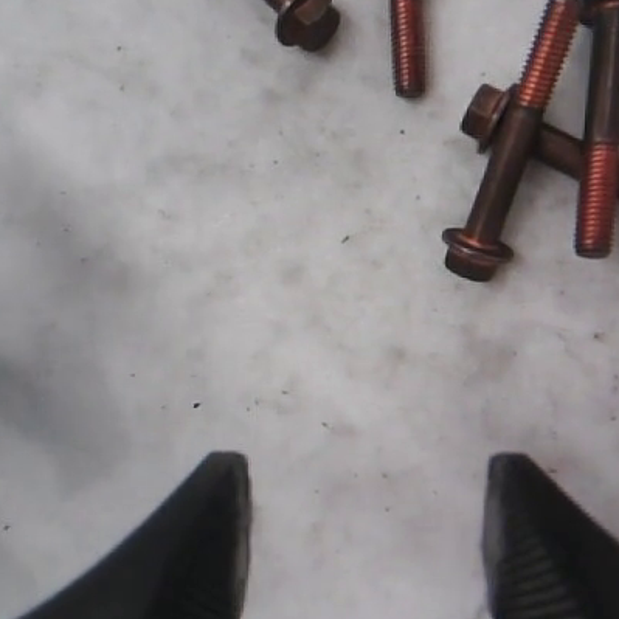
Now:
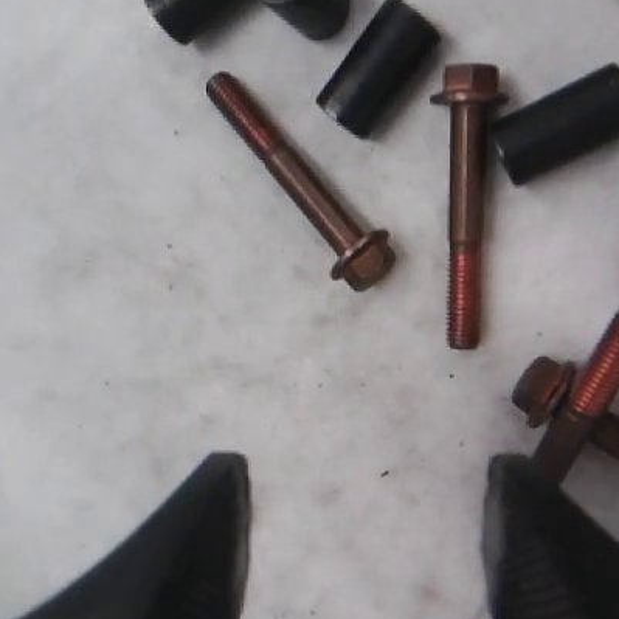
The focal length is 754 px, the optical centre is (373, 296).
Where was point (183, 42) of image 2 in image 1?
out of view
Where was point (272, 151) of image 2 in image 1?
out of view
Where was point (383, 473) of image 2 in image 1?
[344, 240]
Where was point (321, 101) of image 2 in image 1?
out of view
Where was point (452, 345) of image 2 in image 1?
[400, 92]
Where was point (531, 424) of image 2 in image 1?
[478, 150]
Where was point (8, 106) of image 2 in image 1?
out of view
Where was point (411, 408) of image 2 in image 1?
[367, 170]
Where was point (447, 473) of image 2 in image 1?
[407, 229]
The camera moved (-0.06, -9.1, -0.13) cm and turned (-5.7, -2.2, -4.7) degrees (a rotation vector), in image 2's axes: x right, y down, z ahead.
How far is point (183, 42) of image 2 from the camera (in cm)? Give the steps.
Same point in image 1: out of view, so can't triangulate
Depth ≈ 21.4 cm
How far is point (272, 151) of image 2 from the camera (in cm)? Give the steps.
Same point in image 1: out of view, so can't triangulate
Depth ≈ 21.1 cm
